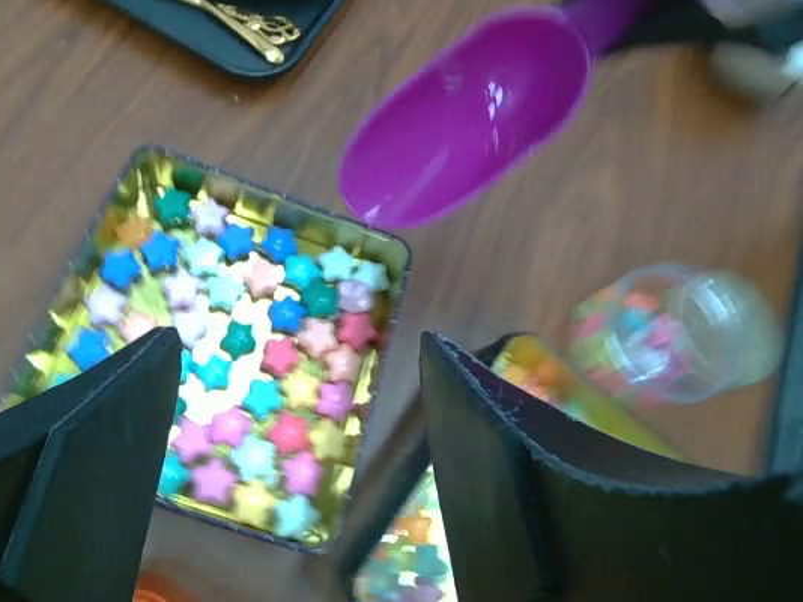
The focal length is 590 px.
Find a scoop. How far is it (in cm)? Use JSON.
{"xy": [493, 97], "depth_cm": 25.8}
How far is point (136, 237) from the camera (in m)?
0.345
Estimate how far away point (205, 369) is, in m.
0.324
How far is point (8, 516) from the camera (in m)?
0.067
